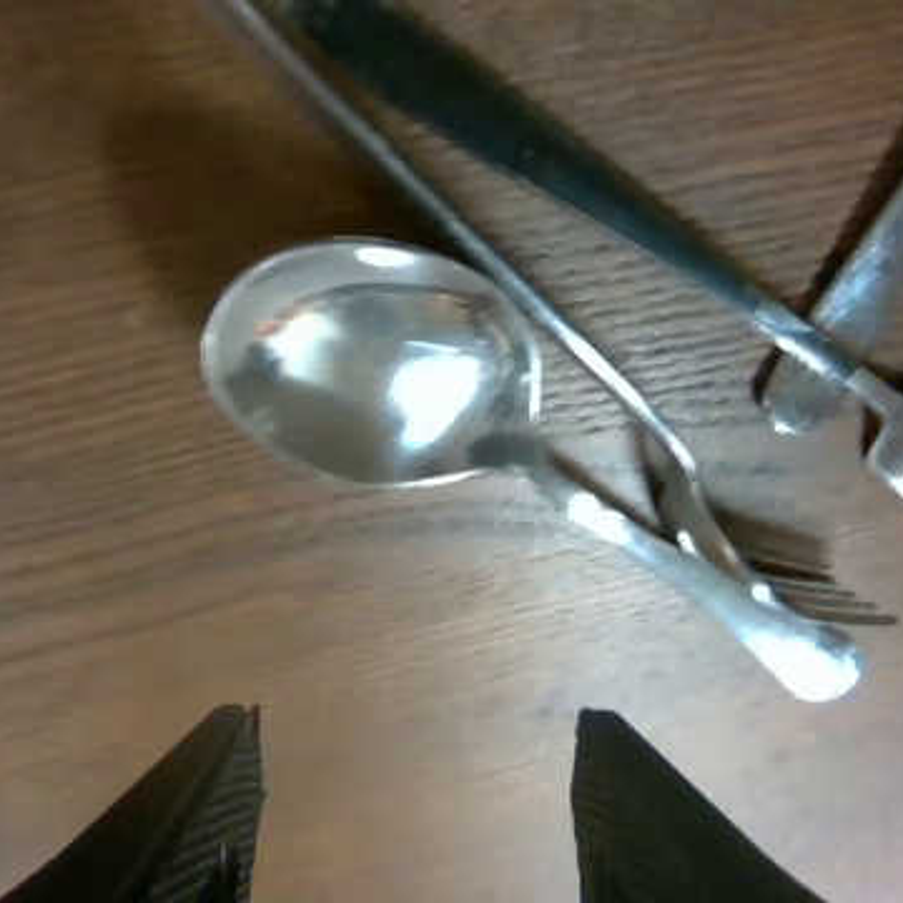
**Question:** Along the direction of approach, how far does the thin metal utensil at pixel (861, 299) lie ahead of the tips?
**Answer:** 74 mm

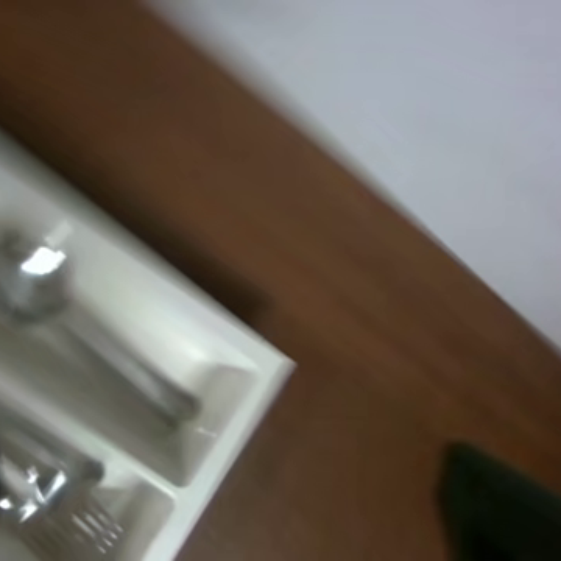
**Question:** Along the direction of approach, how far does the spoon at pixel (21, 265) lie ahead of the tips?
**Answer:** 269 mm

